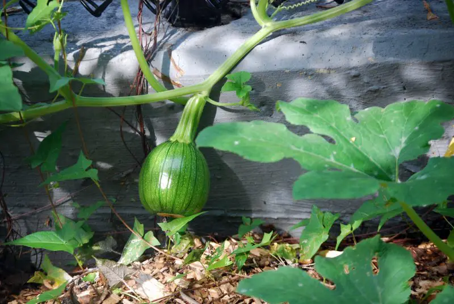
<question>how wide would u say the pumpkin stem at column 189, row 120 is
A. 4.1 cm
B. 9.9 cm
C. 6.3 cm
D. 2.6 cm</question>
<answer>D</answer>
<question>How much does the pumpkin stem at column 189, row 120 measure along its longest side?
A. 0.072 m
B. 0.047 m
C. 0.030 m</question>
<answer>A</answer>
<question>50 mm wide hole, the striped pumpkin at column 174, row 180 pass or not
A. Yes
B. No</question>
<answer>B</answer>
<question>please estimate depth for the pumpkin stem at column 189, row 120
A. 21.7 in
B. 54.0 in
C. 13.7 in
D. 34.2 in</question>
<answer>D</answer>
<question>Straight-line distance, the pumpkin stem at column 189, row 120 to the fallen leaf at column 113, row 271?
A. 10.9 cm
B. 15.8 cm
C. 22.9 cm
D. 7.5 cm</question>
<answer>C</answer>
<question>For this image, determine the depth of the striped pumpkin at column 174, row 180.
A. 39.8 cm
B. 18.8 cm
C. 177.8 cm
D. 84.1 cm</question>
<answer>D</answer>
